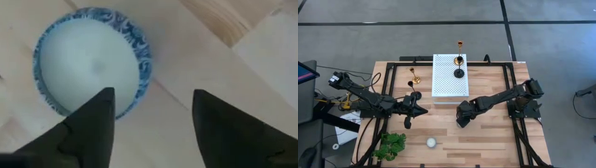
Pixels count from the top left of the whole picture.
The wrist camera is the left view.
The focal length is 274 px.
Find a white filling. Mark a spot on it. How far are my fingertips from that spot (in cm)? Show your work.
Where the fingertips would meet: pixel (154, 99), depth ≈ 10.9 cm
White filling: pixel (91, 60), depth ≈ 14.2 cm
Ahead = object depth − fingertip depth = 14.2 − 10.9 = 3.3 cm
Right of the fingertips ≈ -3.0 cm
Down from the fingertips ≈ -1.5 cm
Distance = √(ahead² + right² + down²) = √(3.3² + (-3.0)² + (-1.5)²) = 4.7 cm
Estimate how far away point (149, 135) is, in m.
0.178
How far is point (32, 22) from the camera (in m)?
0.176
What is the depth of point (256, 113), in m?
0.161
